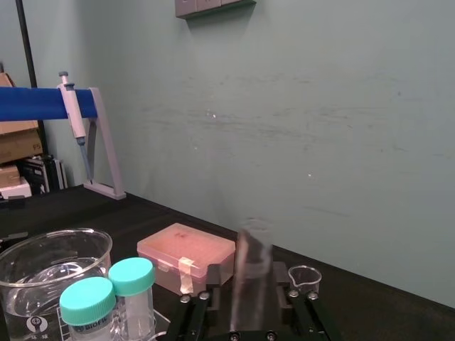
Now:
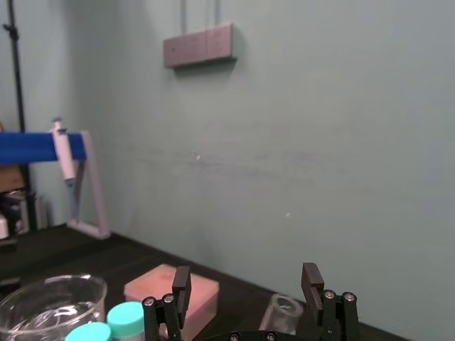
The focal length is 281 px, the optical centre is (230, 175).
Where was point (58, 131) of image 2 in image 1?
[65, 86]
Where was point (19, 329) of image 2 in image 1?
[23, 282]
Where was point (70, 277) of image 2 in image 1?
[73, 231]
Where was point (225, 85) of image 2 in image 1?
[242, 34]
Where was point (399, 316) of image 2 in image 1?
[426, 282]
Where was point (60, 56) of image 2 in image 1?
[67, 12]
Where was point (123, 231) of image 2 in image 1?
[140, 194]
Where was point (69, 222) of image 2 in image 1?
[85, 183]
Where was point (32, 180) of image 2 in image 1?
[49, 144]
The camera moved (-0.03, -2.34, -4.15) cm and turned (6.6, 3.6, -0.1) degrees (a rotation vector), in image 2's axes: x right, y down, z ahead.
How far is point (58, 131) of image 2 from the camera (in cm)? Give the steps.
Match in image 1: (65, 86)
Lens distortion: small
Corrected for the turn = (65, 86) rotated by (-6.6, -3.6, 0.1) degrees = (46, 117)
Disparity in y = 117 - 131 = -14 px
Pixels from centre = 117 - 175 = -58 px
Depth = (focal length * move down - pixels from centre * move ahead) / disparity = (281 * (-2.34) - (-58) * (-4.15)) / (-14) = (-657.54 - 240.7) / (-14) = -898.24 / (-14) = 64.2 cm
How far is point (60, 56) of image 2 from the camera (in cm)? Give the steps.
Match in image 1: (67, 12)
Lens distortion: small
Corrected for the turn = (67, 12) rotated by (-6.6, -3.6, 0.1) degrees = (53, 47)
Disparity in y = 47 - 56 = -9 px, too small to triangulate
Estimated depth ≈ 132.0 cm
